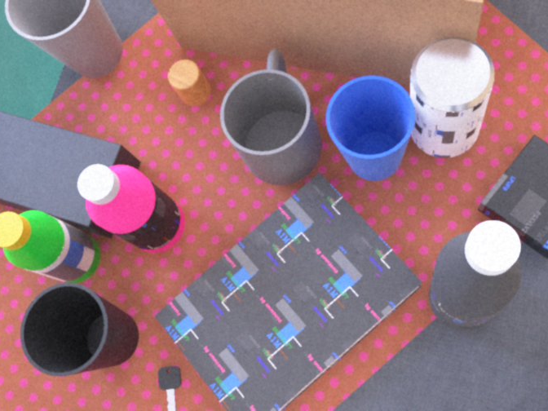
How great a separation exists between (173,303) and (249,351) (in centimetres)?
8.5

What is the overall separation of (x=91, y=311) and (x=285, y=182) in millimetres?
221

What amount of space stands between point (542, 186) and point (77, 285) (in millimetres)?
413

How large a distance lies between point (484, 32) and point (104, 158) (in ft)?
1.293

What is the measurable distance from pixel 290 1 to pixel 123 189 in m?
0.212

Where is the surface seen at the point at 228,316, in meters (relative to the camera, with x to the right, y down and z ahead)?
(-0.041, 0.101, 0.628)

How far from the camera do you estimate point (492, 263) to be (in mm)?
401

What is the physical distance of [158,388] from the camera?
0.652 m

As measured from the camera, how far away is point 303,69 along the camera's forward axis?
2.330 ft

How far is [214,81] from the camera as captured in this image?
72.5cm

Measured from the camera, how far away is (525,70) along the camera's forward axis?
0.667 m

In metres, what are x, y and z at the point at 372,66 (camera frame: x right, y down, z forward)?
(0.095, -0.134, 0.663)

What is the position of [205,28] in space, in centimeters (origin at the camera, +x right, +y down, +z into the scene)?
(-6.8, -17.4, 68.3)

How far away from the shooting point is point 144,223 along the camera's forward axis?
1.985 ft

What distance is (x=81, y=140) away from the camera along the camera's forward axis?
2.212 ft

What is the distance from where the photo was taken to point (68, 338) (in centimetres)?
64.3

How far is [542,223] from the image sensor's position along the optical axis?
60.1 centimetres
